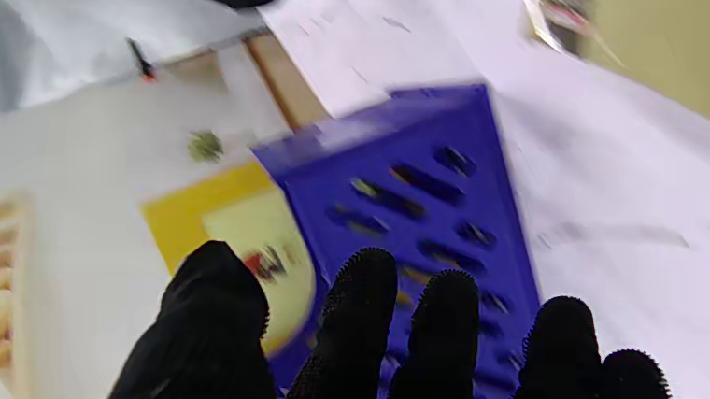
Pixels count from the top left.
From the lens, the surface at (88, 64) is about 229 centimeters away.
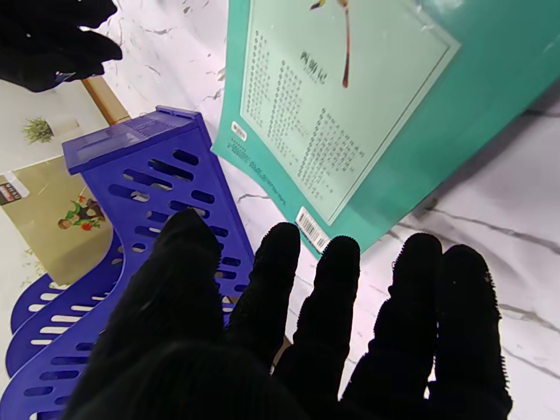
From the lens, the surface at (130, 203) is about 32 centimeters away.
